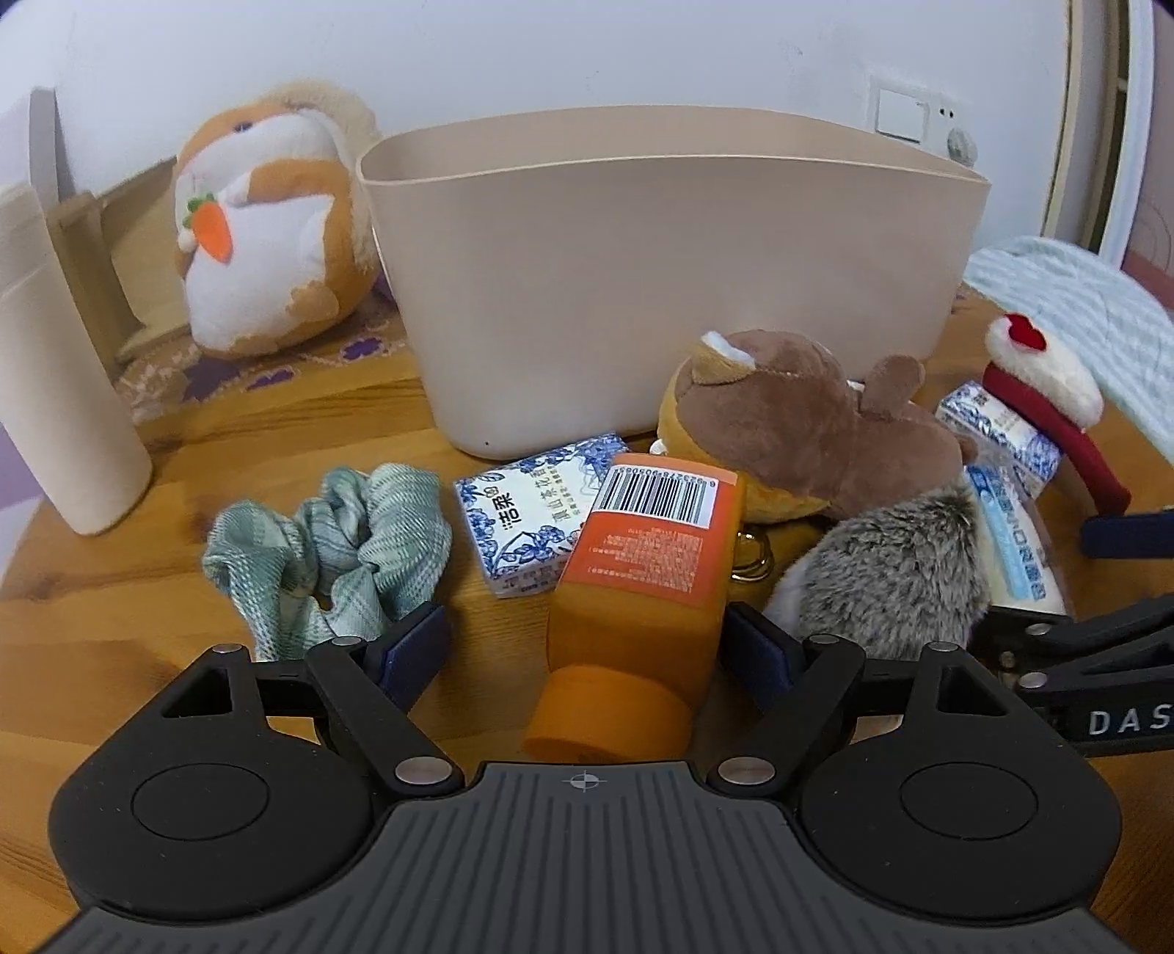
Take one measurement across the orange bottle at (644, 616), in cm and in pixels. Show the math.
True size ≈ 3.7 cm
Edges: (552, 599), (720, 631)
Size in pixels = √((720 - 552)² + (631 - 599)²) = 171 px
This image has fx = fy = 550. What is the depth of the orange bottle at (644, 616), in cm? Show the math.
Distance from the camera = focal length · true size / size in pixels = 550 · 3.7 / 171 = 11.9 cm
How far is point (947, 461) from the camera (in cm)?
14.6
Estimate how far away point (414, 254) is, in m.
0.150
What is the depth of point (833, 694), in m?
0.077
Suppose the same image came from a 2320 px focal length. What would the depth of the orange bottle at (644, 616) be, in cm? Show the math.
Distance from the camera = focal length · true size / size in pixels = 2320 · 3.7 / 171 = 50.2 cm
